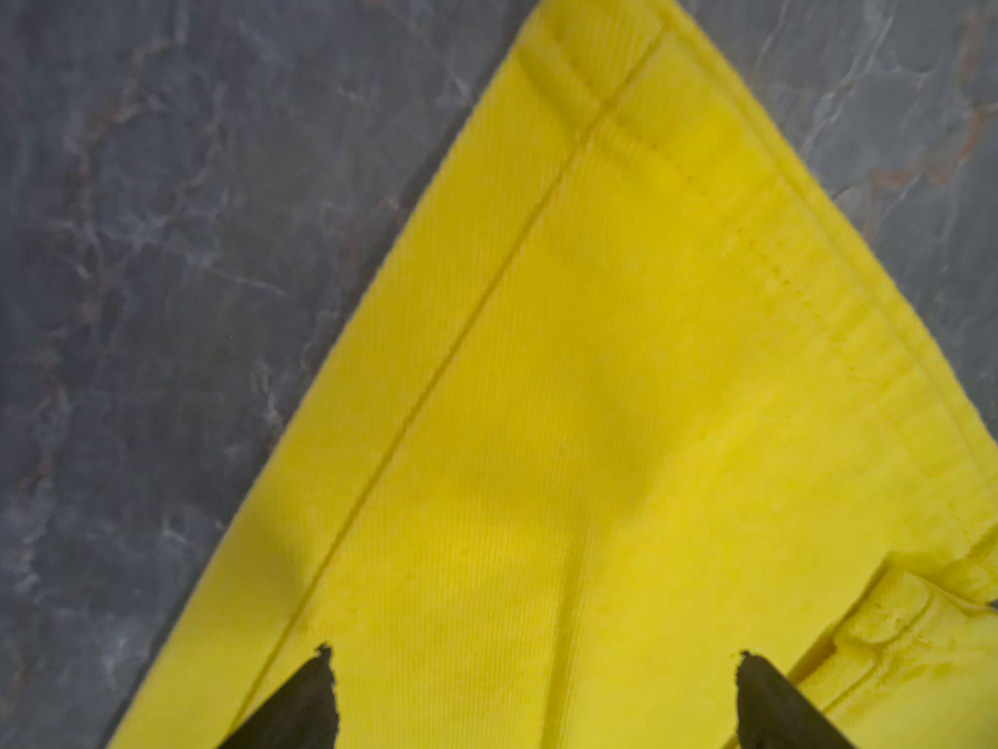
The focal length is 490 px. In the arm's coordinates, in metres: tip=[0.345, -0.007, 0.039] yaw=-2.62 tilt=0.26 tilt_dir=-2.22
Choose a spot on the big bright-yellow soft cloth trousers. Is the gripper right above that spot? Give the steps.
Big bright-yellow soft cloth trousers: at (639, 450)
Going straight down, the gripper lands at: (506, 593)
Offset right in the image ≈ 0.031 m
Offset up in the image ≈ 0.033 m
Image right, in the arm's axes = (cos(yaw), sin(yaw)) = (cos(-2.62), sin(-2.62)) = (-0.867, -0.498)
Image up, in the arm's axes = (-sin(yaw), cos(yaw)) = (0.498, -0.867)
Move = offset right × image right + offset up × image up = 0.031 × (-0.867, -0.498) + 0.033 × (0.498, -0.867) = (-0.010, -0.044) m
Target = tip + move = (0.345, -0.007) + (-0.010, -0.044) = (0.335, -0.051) m
Distance to move = √((-0.010)² + (-0.044)²) = 0.045 m
Lined up (within 0.02 m)? 0.045 ≥ 0.02, so no
